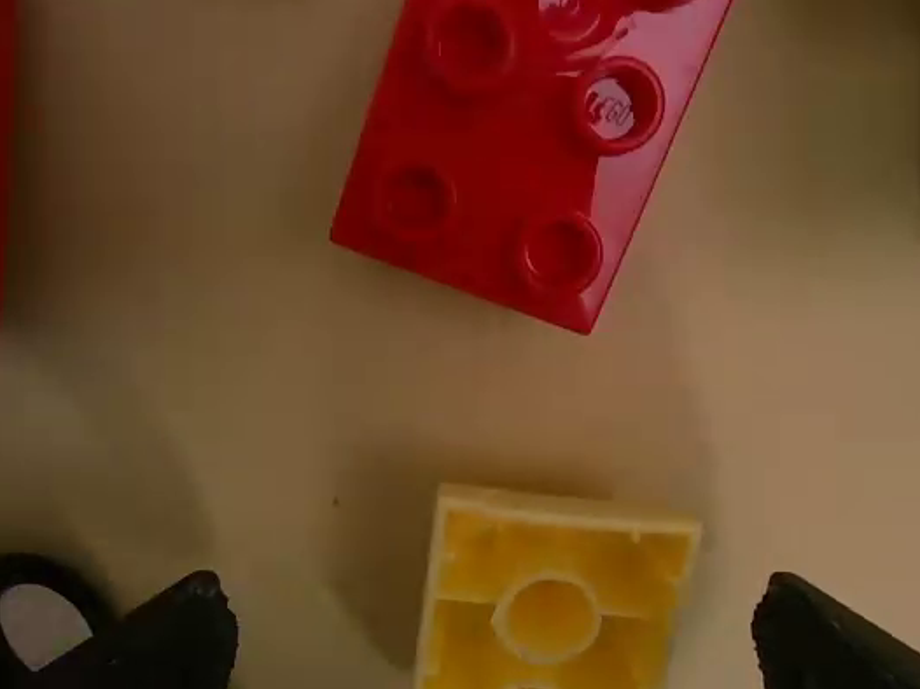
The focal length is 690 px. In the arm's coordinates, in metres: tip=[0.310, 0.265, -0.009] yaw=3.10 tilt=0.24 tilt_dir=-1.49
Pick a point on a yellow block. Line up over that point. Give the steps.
Yellow block: pixel (543, 639)
Where the gripper would land: (490, 611)
Gap right in the image ≈ 0.007 m
Gap up in the image ≈ -0.001 m
Image right, in the arm's axes = (cos(yaw), sin(yaw)) = (cos(3.10), sin(3.10)) = (-0.999, 0.042)
Image up, in the arm's axes = (-sin(yaw), cos(yaw)) = (-0.042, -0.999)
Move = gap right × image right + gap up × image up = 0.007 × (-0.999, 0.042) + (-0.001) × (-0.042, -0.999) = (-0.007, 0.001) m
New position = tip + move = (0.310, 0.265) + (-0.007, 0.001) = (0.303, 0.266) m
Length of the move = √((-0.007)² + 0.001²) = 0.007 m
Lined up already (within 0.02 m)? 0.007 < 0.02, so yes
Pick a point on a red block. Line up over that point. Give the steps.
Red block: pixel (543, 102)
Where the gripper would land: (490, 611)
Gap right in the image ≈ 0.006 m
Gap up in the image ≈ 0.066 m
Image right, in the arm's axes = (cos(yaw), sin(yaw)) = (cos(3.10), sin(3.10)) = (-0.999, 0.042)
Image up, in the arm's axes = (-sin(yaw), cos(yaw)) = (-0.042, -0.999)
Move = gap right × image right + gap up × image up = 0.006 × (-0.999, 0.042) + 0.066 × (-0.042, -0.999) = (-0.009, -0.066) m
New position = tip + move = (0.310, 0.265) + (-0.009, -0.066) = (0.301, 0.199) m
Length of the move = √((-0.009)² + (-0.066)²) = 0.067 m
Lined up already (within 0.02 m)? 0.067 ≥ 0.02, so no
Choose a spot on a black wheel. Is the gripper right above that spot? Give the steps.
Black wheel: pixel (39, 621)
Where the gripper would land: (490, 611)
Gap right in the image ≈ -0.062 m
Gap up in the image ≈ 0.000 m
Image right, in the arm's axes = (cos(yaw), sin(yaw)) = (cos(3.10), sin(3.10)) = (-0.999, 0.042)
Image up, in the arm's axes = (-sin(yaw), cos(yaw)) = (-0.042, -0.999)
Move = gap right × image right + gap up × image up = -0.062 × (-0.999, 0.042) + 0.000 × (-0.042, -0.999) = (0.062, -0.003) m
New position = tip + move = (0.310, 0.265) + (0.062, -0.003) = (0.372, 0.262) m
Length of the move = √(0.062² + (-0.003)²) = 0.062 m
Lined up (within 0.02 m)? 0.062 ≥ 0.02, so no
